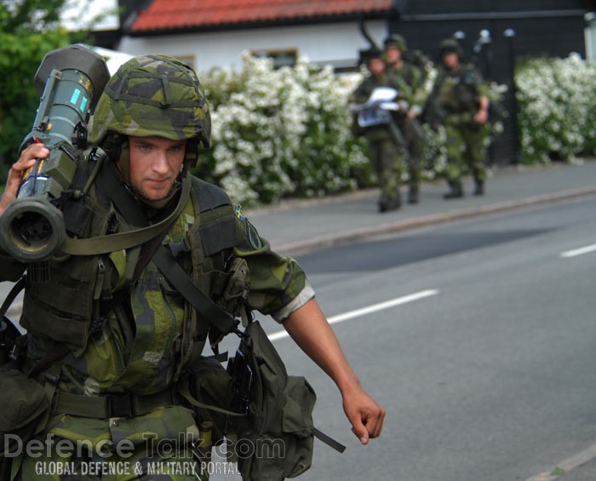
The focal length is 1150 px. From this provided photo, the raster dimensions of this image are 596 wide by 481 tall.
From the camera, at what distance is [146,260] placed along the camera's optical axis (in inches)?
110

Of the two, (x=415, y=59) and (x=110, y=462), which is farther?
(x=415, y=59)

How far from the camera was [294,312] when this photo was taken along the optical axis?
3078mm

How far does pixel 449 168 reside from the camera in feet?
56.2

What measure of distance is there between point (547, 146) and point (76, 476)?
21.5 m

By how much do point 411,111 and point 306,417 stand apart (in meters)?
13.1

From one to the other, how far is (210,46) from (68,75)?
66.5ft

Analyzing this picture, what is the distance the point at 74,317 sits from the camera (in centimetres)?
274

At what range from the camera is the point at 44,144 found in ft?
9.38

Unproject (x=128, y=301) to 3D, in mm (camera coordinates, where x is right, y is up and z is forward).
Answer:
(-412, -149, 2805)

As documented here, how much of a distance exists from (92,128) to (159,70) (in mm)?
221

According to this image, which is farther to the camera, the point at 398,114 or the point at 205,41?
the point at 205,41

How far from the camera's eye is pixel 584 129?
23750 mm

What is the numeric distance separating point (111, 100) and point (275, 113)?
1417cm

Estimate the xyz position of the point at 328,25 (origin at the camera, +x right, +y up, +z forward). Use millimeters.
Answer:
(583, 4136, 22172)

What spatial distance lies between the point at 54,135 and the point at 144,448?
2.68 feet

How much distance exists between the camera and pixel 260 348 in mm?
2949

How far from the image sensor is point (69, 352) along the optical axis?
2.80 m

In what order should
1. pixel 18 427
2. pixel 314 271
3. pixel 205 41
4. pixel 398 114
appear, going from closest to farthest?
pixel 18 427 < pixel 314 271 < pixel 398 114 < pixel 205 41

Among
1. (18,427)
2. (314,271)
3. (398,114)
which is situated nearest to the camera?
(18,427)

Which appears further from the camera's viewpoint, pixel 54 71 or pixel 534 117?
pixel 534 117

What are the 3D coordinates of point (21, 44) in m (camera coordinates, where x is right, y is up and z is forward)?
(-3.36, 2.38, 13.98)

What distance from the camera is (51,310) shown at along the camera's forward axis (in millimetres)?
2781
